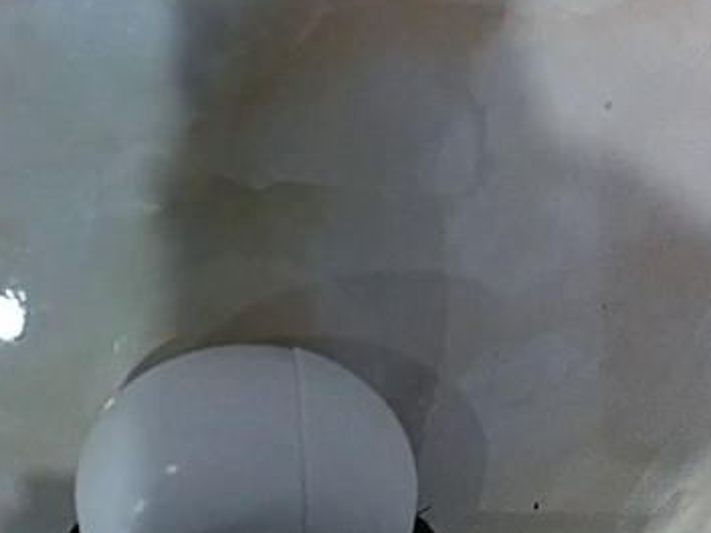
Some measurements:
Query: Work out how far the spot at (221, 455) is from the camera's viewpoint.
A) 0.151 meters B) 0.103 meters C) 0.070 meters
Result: C)
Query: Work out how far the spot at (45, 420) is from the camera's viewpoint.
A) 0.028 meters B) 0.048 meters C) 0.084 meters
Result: C)
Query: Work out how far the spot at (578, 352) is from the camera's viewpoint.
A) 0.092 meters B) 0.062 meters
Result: A)
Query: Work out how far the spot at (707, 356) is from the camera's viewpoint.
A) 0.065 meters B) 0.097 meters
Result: B)
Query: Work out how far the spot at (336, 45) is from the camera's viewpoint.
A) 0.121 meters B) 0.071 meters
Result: B)
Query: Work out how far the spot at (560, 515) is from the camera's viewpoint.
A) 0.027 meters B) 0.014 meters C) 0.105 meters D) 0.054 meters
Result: C)
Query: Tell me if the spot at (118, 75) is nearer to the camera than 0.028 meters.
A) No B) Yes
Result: A)
